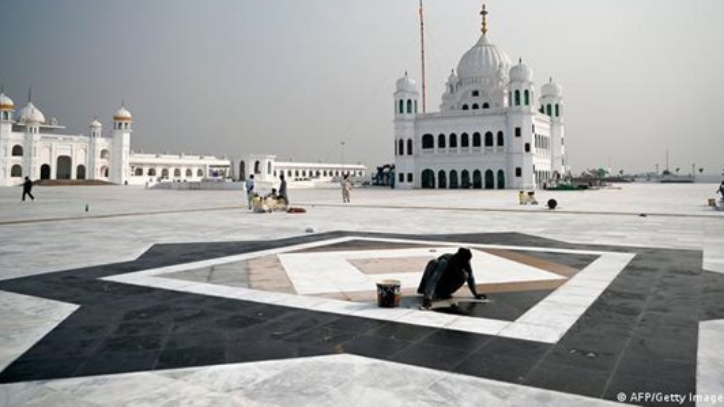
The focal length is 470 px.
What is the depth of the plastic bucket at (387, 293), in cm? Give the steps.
Endpoints: (388, 279), (388, 307)
Physical size ~ 34.2 cm
Size in the image = 307 - 279 = 28 px
Distance from the camera = focal length * physical size / size in the image = 470 * 34.2 / 28 = 574.1 cm
